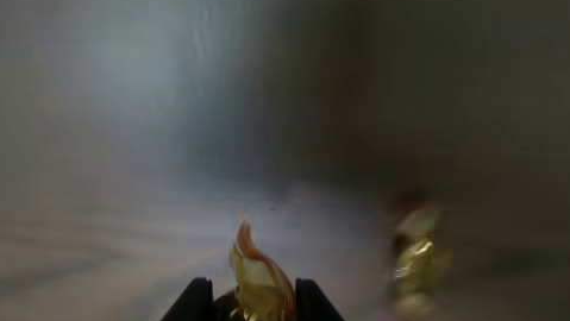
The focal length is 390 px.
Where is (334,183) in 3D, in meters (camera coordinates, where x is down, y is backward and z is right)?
(0.010, -0.168, 0.021)

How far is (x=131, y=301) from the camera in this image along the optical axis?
0.185 metres

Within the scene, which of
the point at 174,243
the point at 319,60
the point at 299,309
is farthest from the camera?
the point at 174,243

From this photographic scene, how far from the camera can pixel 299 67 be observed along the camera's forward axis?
0.154 metres

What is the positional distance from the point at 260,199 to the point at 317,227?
2.8cm

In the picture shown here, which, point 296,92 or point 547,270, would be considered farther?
point 547,270

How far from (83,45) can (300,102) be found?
8.9 centimetres

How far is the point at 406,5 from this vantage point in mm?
148

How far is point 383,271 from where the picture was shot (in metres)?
0.180

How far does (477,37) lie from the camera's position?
0.152 metres

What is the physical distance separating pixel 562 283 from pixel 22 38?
25.5 centimetres

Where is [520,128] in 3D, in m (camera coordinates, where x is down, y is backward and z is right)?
(-0.013, -0.162, 0.094)

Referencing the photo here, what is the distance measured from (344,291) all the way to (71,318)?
13.5 cm

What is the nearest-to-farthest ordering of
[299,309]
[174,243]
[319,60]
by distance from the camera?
1. [299,309]
2. [319,60]
3. [174,243]

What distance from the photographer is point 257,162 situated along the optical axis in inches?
6.49

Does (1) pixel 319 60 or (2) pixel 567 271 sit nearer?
(1) pixel 319 60

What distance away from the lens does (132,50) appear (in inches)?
5.94

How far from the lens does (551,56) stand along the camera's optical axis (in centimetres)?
15.4

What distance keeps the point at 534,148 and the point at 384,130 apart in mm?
61

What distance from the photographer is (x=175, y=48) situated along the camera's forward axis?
0.151 m

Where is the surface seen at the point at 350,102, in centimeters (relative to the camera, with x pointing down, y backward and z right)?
(-2.3, -15.8, 2.6)

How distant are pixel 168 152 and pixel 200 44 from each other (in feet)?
0.154
